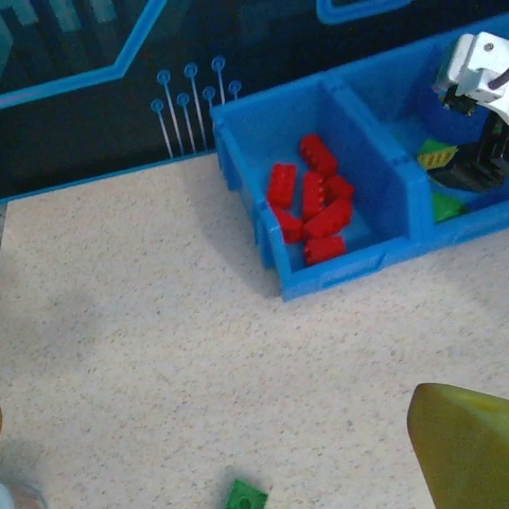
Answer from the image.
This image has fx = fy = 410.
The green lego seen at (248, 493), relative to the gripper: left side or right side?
right
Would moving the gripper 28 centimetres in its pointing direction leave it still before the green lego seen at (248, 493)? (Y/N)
N
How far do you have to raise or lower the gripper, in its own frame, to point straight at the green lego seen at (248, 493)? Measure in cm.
27.4 centimetres down
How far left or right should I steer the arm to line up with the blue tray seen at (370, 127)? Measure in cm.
18.1 centimetres to the right
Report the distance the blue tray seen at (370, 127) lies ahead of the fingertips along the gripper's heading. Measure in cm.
39.3 centimetres
